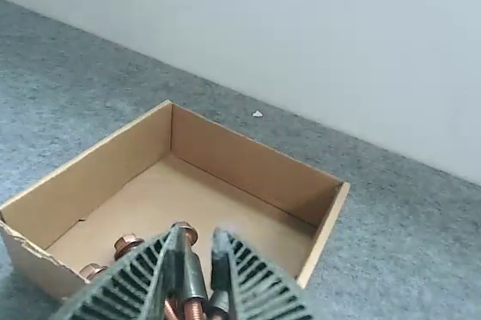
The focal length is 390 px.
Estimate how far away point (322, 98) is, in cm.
40.1
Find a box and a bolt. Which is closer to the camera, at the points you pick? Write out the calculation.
Box: pixel (174, 166), depth ~ 32.2 cm
Bolt: pixel (218, 311), depth ~ 21.3 cm
Comparison: 21.3 < 32.2
Answer: bolt
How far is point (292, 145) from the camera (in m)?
0.38
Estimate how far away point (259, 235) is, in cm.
27.9
